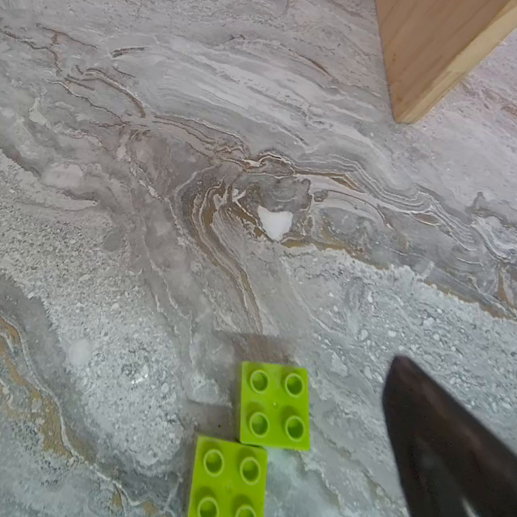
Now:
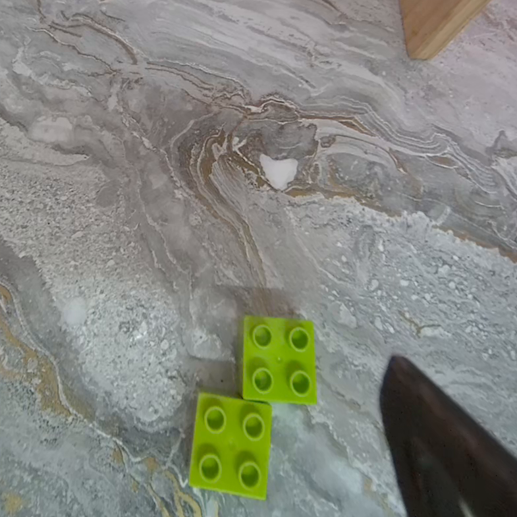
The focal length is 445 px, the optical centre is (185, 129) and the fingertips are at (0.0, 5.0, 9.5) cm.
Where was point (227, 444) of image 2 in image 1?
[224, 487]
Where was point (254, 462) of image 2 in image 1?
[250, 505]
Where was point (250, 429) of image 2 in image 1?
[247, 473]
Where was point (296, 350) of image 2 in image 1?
[291, 395]
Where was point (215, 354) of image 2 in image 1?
[213, 399]
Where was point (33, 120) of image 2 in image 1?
[46, 166]
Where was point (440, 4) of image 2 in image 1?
[422, 75]
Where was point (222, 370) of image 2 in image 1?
[220, 415]
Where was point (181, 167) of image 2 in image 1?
[184, 216]
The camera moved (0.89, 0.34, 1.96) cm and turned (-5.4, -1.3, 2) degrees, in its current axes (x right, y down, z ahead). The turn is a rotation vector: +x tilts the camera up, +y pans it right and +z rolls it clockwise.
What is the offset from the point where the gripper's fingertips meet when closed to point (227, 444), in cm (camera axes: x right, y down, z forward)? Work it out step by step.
Same point in image 1: (224, 487)
Lens distortion: small
Corrected for the turn = (224, 487) rotated by (5.4, 1.3, -2) degrees = (242, 422)
Shift in y = 422 - 444 = -22 px
Pixels from centre = 422 - 129 = 293 px
Depth = (focal length × move down - pixels from centre × move ahead) / shift = (445 × 0.34 - 293 × 1.96) / (-22) = (151.3 - 574.28) / (-22) = -422.98 / (-22) = 19.2 cm
Right of the camera ≈ 1.8 cm
Down from the camera ≈ 12.8 cm
Offset = (right, down, depth) - fingertips = (1.8, 12.8, 19.2) - (0.0, 5.0, 9.5) = (1.8, 7.8, 9.7) cm
Would the fingertips close on that exact spot? no
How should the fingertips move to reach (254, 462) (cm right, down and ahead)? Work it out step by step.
Same point in image 1: (250, 505)
Lens distortion: small
Corrected for the turn = (250, 505) rotated by (5.4, 1.3, -2) degrees = (267, 437)
Shift in y = 437 - 462 = -25 px
Pixels from centre = 437 - 129 = 308 px
Depth = (focal length × move down - pixels from centre × move ahead) / shift = (445 × 0.34 - 308 × 1.96) / (-25) = (151.3 - 603.68) / (-25) = -452.38 / (-25) = 18.1 cm
Right of the camera ≈ 2.8 cm
Down from the camera ≈ 12.7 cm
Offset = (right, down, depth) - fingertips = (2.8, 12.7, 18.1) - (0.0, 5.0, 9.5) = (2.8, 7.7, 8.6) cm
Would the fingertips close on that exact spot? no
